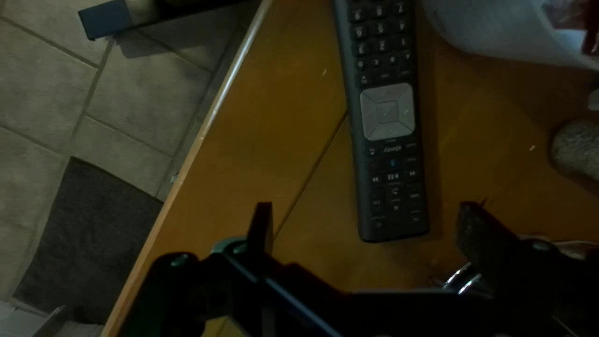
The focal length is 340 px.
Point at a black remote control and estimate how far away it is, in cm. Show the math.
Position in the image: (390, 178)
Edges: (349, 122), (418, 116)
Size in the image = √((418 - 349)² + (122 - 116)²) = 69 px
Physical size ≈ 4.5 cm
Depth = focal length × physical size / size in the image = 340 × 4.5 / 69 = 22.2 cm
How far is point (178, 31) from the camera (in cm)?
101.4
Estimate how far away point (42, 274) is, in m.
1.222
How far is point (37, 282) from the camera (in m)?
1.231
